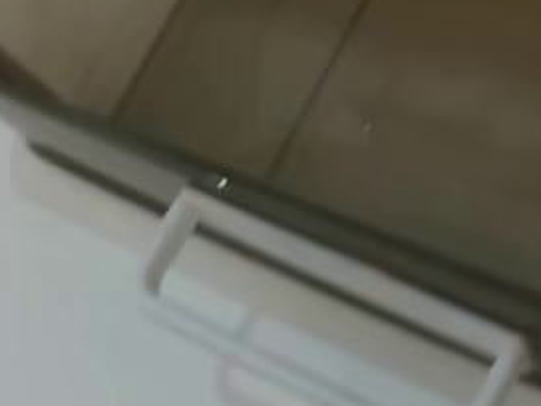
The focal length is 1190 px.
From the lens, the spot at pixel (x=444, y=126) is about 0.381 m away.
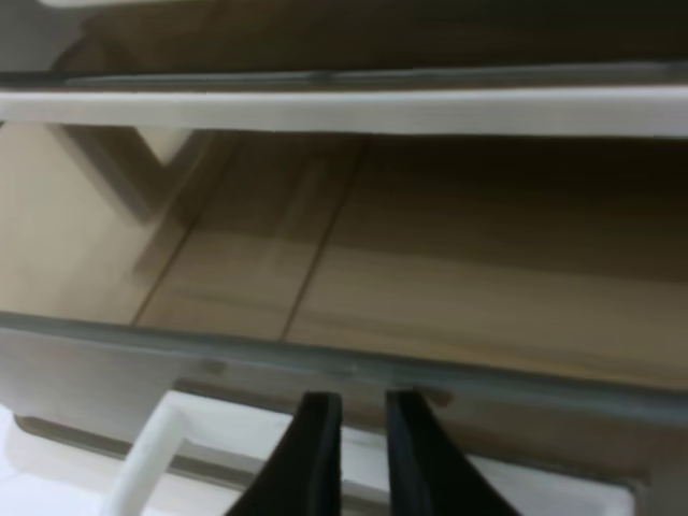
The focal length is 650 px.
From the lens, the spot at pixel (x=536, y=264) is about 0.222 m away.
